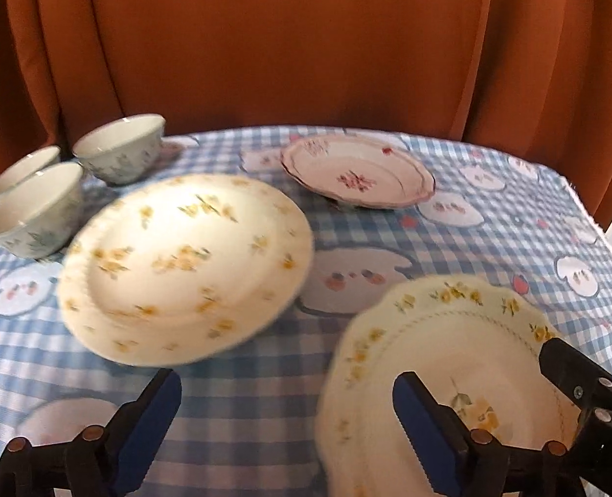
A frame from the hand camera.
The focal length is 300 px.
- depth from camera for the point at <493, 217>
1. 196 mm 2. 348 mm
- 2.
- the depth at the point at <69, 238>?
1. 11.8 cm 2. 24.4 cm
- 2.
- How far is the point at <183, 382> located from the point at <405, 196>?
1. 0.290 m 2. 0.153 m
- 1.
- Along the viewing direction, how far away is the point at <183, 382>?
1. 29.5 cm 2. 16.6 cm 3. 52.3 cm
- 2.
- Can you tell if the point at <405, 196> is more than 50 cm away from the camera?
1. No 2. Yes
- 1.
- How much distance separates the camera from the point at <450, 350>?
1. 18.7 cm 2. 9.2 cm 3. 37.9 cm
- 1.
